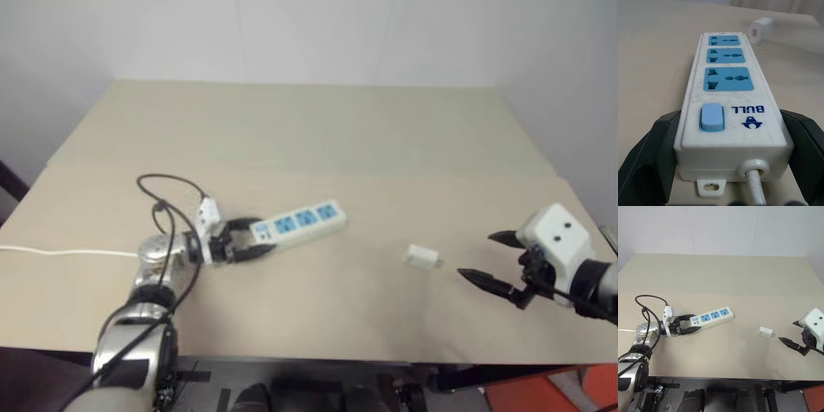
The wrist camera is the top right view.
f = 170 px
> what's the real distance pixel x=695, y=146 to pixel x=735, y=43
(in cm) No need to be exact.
13 cm
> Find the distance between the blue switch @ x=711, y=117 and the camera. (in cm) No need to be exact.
8 cm
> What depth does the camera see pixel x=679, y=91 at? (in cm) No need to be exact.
17 cm
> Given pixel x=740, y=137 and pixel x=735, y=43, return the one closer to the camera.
pixel x=740, y=137
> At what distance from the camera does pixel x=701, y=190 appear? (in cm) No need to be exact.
9 cm
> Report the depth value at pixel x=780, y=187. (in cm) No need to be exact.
10 cm
